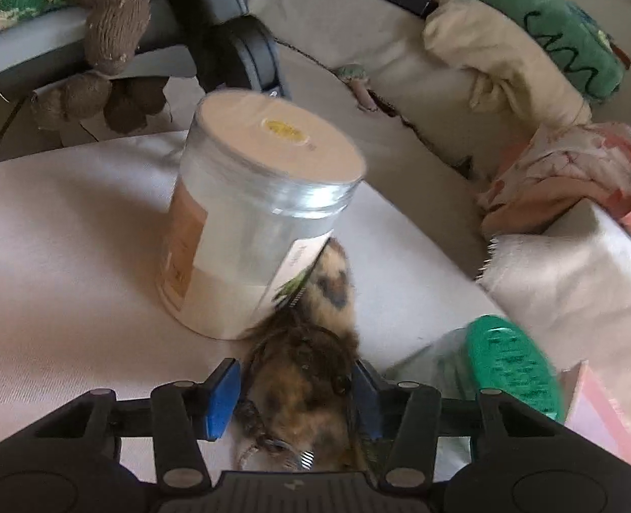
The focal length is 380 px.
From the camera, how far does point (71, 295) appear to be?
15.8 cm

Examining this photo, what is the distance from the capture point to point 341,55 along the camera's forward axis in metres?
0.952

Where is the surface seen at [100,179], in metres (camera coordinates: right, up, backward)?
(-0.144, 0.054, -0.222)

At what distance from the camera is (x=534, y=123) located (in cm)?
68.7

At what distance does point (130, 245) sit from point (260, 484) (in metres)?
0.179

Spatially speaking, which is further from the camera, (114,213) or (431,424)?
(114,213)

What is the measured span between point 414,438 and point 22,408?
5.89 inches

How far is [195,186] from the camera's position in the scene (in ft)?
0.448

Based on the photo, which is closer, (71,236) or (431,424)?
(431,424)

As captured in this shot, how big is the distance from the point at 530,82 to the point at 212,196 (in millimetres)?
811

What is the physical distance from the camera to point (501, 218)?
1.842ft

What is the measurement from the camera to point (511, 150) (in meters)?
0.742

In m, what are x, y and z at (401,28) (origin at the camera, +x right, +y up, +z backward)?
(0.231, 0.599, -0.842)

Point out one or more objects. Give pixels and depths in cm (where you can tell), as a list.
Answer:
- cream lid (306, 151): 14.2 cm
- green plush cushion (557, 32): 60.9 cm
- brown furry keychain toy (307, 367): 16.4 cm
- brown knitted glove (107, 32)

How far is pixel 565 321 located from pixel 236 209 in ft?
0.976

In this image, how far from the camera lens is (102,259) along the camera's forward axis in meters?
0.181

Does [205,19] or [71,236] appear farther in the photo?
[71,236]

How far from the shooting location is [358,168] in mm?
152
